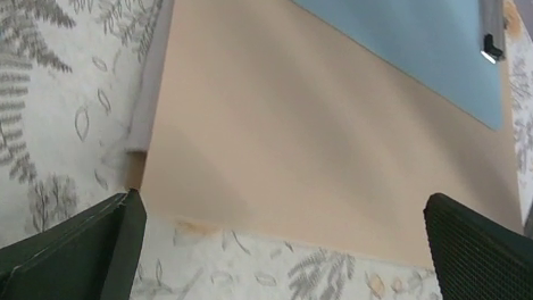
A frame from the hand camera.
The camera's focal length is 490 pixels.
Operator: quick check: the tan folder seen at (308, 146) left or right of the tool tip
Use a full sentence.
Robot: For alignment with the tan folder seen at (308, 146), the direction of travel is right.
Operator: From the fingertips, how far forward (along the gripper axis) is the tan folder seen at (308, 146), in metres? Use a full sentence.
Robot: In the pointing direction, the distance still to close between the jaws and the tan folder seen at (308, 146) is 0.075 metres.
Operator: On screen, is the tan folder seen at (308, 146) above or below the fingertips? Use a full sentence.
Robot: In the picture, the tan folder seen at (308, 146) is above the fingertips.
